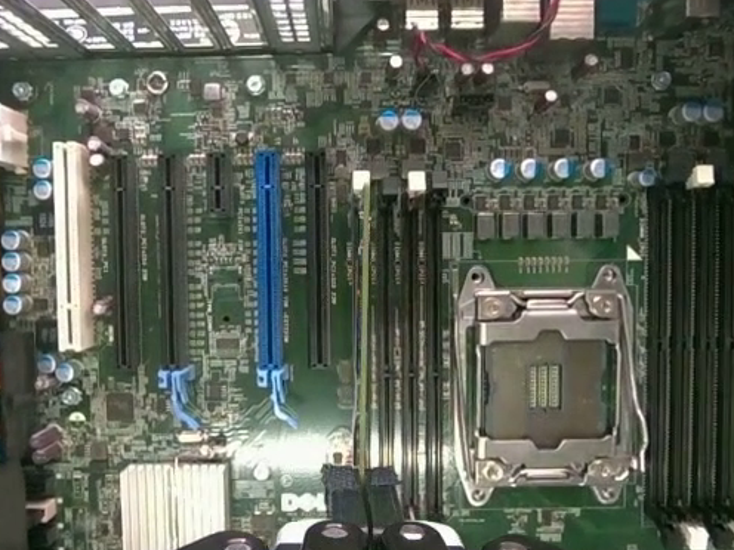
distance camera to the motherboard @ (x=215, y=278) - 247 millimeters
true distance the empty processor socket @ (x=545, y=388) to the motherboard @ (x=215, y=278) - 148 millimeters
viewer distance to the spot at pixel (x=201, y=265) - 247 millimeters
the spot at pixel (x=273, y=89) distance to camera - 245 millimeters
